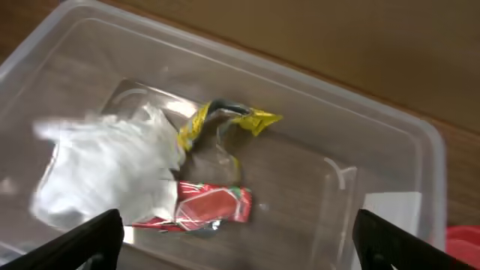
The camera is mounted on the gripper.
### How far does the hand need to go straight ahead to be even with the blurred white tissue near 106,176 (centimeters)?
8.9 centimeters

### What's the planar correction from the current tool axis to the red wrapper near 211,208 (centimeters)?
Left by 2.7 centimeters; down by 8.9 centimeters

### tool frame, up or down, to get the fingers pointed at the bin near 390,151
Down

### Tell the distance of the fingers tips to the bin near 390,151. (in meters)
0.178 meters

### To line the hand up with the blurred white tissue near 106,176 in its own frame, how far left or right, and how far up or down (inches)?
Left by 4.2 inches; down by 1.7 inches

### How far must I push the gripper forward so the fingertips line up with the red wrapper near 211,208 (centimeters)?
10.3 centimeters

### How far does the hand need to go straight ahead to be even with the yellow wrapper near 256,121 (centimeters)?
15.4 centimeters

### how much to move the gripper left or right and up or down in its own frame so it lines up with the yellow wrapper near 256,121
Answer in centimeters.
Right by 1.7 centimeters; down by 2.1 centimeters

